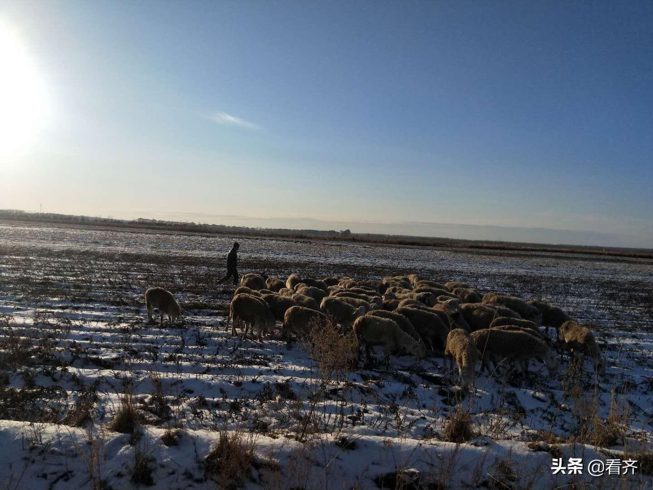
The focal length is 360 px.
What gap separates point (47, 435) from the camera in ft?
12.4

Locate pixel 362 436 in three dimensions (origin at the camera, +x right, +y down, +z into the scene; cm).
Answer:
(41, 220, 409)

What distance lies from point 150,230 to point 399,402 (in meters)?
70.4

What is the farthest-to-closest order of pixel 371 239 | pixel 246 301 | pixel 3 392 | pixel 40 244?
pixel 371 239 → pixel 40 244 → pixel 246 301 → pixel 3 392

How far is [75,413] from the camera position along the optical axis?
4426 mm

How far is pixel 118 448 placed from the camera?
3678mm

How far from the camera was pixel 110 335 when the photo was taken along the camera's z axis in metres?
8.20

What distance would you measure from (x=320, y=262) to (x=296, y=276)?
13551 millimetres

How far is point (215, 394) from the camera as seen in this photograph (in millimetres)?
5609

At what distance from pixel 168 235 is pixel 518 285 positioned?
48008 millimetres

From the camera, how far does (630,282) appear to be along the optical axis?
26.2m

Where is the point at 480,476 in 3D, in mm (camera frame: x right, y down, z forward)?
(1519, 2291, 3523)

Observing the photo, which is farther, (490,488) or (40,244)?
(40,244)

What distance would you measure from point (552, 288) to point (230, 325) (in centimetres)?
1965

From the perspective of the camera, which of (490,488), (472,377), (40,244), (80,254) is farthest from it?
(40,244)

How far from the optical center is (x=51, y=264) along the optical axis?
19391mm

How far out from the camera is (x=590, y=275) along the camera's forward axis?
99.8ft

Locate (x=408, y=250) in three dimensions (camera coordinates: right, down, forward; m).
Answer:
(11.57, 0.74, 50.31)

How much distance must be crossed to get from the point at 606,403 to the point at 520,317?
4.44m

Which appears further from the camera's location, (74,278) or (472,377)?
(74,278)

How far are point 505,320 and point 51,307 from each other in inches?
504

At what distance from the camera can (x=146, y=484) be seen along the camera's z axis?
3334 mm

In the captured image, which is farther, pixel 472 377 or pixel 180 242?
pixel 180 242
